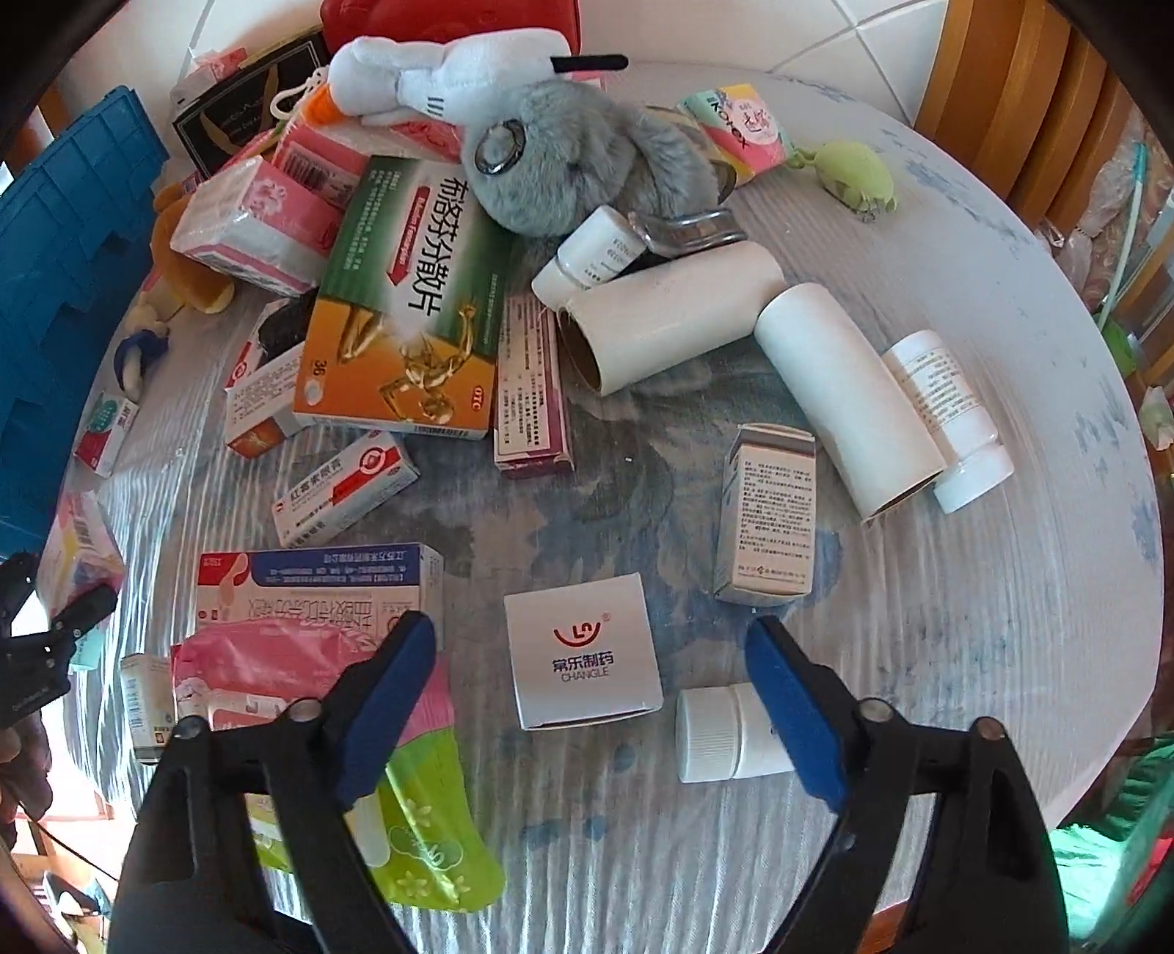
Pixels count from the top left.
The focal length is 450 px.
How broad is the white Changle box @ 584,661?
1.4 inches

Which has the lower depth value, the grey plush @ 580,162 or the small white bottle @ 727,734?
The small white bottle

Which is closest to the camera between the white Changle box @ 584,661 and the green-orange medicine box @ 412,309?
The white Changle box

